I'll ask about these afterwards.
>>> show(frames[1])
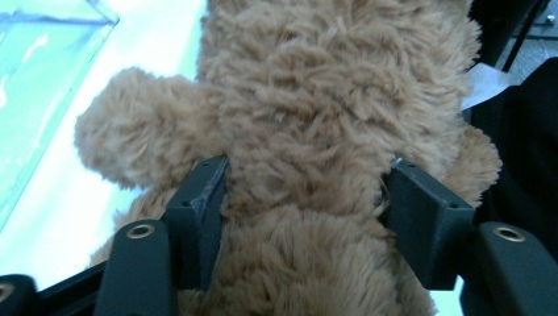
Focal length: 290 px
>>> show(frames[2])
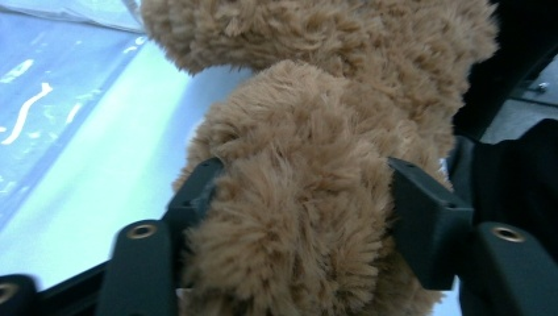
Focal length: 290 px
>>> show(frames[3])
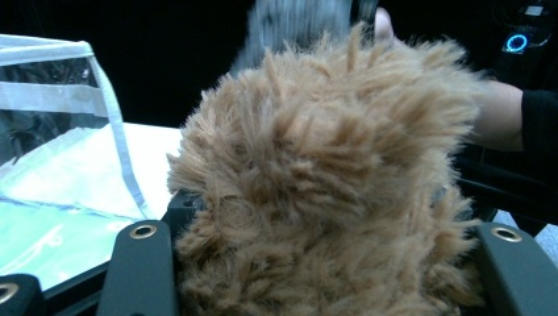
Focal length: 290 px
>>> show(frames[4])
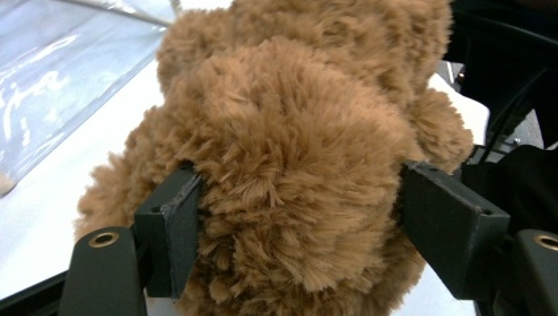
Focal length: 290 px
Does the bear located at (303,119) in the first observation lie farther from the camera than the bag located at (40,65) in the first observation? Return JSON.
{"estimate": false}
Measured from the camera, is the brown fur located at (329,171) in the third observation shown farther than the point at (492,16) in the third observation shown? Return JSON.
{"estimate": false}
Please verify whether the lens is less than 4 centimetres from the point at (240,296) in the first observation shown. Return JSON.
{"estimate": false}
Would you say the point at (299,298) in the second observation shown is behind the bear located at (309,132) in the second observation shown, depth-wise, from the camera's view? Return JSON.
{"estimate": false}
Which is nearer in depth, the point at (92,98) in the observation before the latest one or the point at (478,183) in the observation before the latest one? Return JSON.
{"estimate": "point at (92,98) in the observation before the latest one"}
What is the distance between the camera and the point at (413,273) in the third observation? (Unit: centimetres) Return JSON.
{"estimate_cm": 6.6}
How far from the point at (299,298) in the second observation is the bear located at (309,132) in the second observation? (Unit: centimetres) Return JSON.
{"estimate_cm": 4.8}
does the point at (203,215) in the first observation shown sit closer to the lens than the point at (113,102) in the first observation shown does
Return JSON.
{"estimate": true}
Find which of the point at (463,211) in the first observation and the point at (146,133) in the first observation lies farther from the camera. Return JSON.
{"estimate": "point at (146,133) in the first observation"}
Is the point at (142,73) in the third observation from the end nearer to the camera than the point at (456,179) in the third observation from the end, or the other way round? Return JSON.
{"estimate": "point at (142,73) in the third observation from the end"}
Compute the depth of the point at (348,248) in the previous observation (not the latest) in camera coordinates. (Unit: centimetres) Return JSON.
{"estimate_cm": 6.6}
